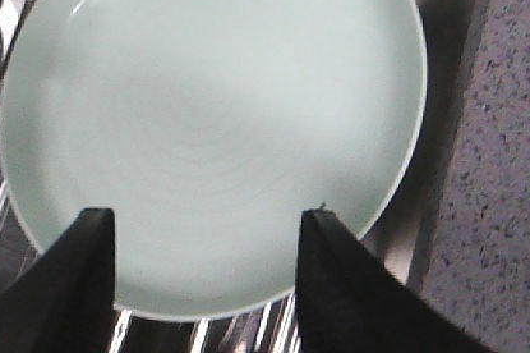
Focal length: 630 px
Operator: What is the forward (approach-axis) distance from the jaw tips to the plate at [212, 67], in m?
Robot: Roughly 0.153 metres.
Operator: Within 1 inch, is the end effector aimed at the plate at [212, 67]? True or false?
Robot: True.
